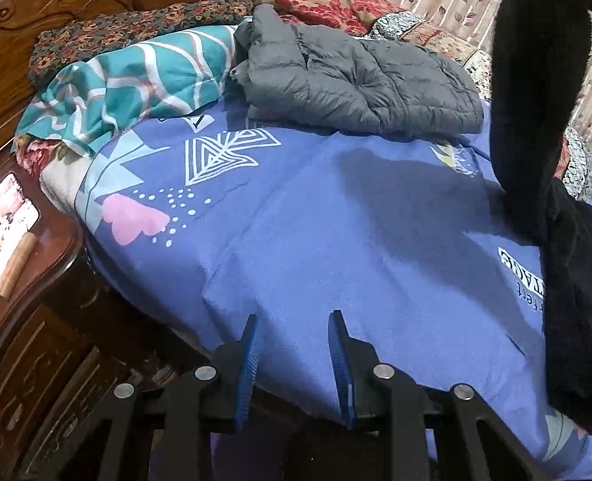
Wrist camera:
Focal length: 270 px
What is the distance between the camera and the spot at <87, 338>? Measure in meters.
0.28 meters from the camera.
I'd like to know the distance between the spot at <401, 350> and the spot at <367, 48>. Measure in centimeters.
That's roughly 51 centimeters.
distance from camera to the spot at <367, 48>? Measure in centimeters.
Somewhere near 41 centimeters.
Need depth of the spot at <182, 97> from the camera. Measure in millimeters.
About 318 millimeters.
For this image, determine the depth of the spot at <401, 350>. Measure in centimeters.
19 centimeters, roughly.
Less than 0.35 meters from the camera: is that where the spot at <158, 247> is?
Yep.
